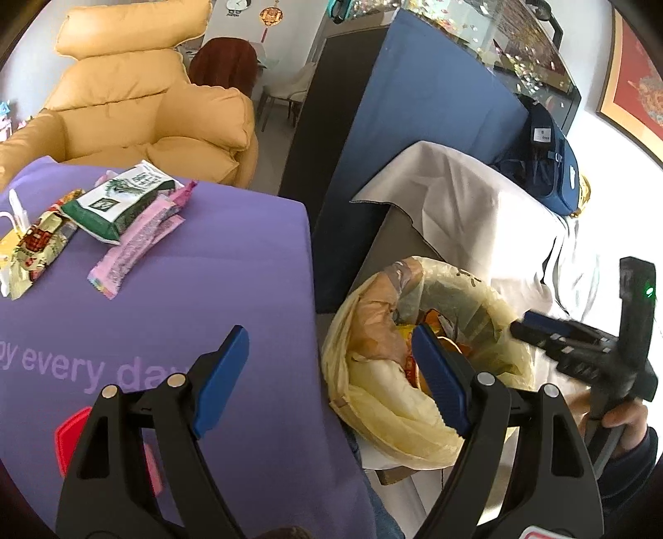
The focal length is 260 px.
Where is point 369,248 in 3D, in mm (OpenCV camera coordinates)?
(116, -45, 737)

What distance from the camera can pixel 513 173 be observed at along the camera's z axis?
602 mm

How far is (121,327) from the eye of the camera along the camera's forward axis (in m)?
0.149

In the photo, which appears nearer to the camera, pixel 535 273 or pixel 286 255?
pixel 286 255

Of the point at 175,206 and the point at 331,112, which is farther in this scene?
the point at 331,112

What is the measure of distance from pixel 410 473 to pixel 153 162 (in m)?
0.827

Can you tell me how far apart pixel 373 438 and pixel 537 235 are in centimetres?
64.4

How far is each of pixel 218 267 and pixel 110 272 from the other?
111 millimetres

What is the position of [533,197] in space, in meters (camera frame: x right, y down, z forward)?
(0.595, -0.193, 0.545)

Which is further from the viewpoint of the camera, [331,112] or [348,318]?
[331,112]

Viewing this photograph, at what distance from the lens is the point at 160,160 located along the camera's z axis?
1.411 ft

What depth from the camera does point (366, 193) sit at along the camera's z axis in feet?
1.861

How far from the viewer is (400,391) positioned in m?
0.181

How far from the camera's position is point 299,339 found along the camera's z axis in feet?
0.694

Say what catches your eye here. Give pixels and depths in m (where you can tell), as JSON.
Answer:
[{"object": "green-white packet", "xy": [124, 199], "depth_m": 0.186}, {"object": "purple table", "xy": [232, 257], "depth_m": 0.252}, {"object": "tan armchair", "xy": [137, 103]}, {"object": "blue partition", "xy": [414, 124], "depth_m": 0.488}, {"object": "pink wrapper", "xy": [133, 248], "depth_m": 0.180}, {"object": "red-patterned packet", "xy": [37, 244]}]

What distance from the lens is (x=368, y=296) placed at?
253 millimetres

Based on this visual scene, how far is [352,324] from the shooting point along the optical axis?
0.236 metres

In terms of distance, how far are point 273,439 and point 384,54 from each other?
585mm
